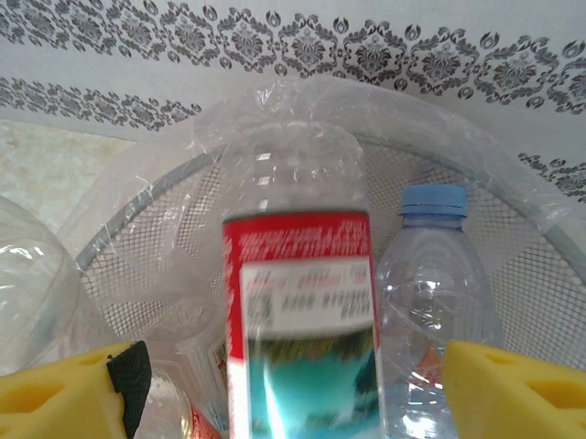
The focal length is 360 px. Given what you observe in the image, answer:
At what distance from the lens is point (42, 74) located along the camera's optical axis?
1.543ft

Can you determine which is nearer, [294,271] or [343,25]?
[294,271]

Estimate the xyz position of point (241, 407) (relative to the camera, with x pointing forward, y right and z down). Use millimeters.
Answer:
(121, -18, 62)

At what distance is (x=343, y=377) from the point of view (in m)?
0.118

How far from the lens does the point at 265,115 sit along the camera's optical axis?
19.2cm

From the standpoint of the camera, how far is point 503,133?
1.187ft

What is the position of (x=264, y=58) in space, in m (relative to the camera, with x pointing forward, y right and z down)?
(0.353, -0.029, -0.163)

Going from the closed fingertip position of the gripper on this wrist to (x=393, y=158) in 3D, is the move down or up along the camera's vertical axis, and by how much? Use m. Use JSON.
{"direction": "up", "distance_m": 0.068}

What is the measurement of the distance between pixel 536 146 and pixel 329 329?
1.186ft

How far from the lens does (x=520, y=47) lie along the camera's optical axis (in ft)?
0.915

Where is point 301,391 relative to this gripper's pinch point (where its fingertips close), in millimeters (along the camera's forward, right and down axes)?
(22, 2, 19)

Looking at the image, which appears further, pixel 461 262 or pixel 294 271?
pixel 461 262

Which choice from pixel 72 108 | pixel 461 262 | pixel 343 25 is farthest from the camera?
pixel 72 108

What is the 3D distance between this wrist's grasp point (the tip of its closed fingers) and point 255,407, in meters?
0.037

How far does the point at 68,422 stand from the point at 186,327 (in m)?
0.155

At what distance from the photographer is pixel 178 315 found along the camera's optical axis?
21.4 cm

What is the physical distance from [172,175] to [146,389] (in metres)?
0.117

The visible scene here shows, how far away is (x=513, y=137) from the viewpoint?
363 millimetres

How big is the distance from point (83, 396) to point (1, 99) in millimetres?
678

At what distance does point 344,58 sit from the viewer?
1.083 feet

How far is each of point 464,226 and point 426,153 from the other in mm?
43

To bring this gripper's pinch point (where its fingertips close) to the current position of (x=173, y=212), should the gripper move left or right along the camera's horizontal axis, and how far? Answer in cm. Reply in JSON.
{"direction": "left", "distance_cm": 6.3}

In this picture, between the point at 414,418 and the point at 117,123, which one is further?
the point at 117,123

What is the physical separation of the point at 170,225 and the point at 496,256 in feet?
0.561

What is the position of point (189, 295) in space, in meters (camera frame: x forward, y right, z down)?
(0.219, -0.063, 0.044)

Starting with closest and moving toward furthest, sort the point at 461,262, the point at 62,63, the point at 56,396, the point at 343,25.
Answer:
1. the point at 56,396
2. the point at 461,262
3. the point at 343,25
4. the point at 62,63

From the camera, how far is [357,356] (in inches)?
4.78
